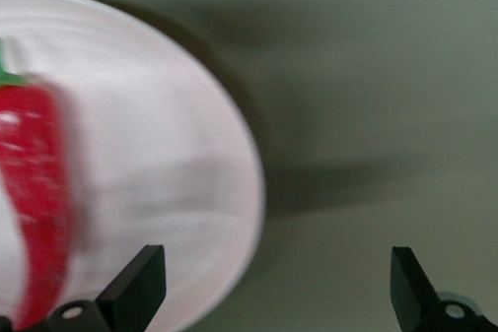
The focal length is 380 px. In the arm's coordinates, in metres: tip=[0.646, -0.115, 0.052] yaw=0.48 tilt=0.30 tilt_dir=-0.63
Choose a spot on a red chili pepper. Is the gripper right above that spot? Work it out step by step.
Red chili pepper: pixel (23, 135)
Spot straight below the gripper: (271, 185)
Gap right in the image ≈ -0.113 m
Gap up in the image ≈ 0.047 m
Image right, in the arm's axes = (cos(yaw), sin(yaw)) = (cos(0.48), sin(0.48)) = (0.887, 0.462)
Image up, in the arm's axes = (-sin(yaw), cos(yaw)) = (-0.462, 0.887)
Move = gap right · image right + gap up · image up = -0.113 · (0.887, 0.462) + 0.047 · (-0.462, 0.887) = (-0.122, -0.011) m
New position = tip + move = (0.646, -0.115) + (-0.122, -0.011) = (0.524, -0.126) m
Length of the move = √((-0.122)² + (-0.011)²) = 0.122 m
Lined up (within 0.02 m)? 0.122 ≥ 0.02, so no
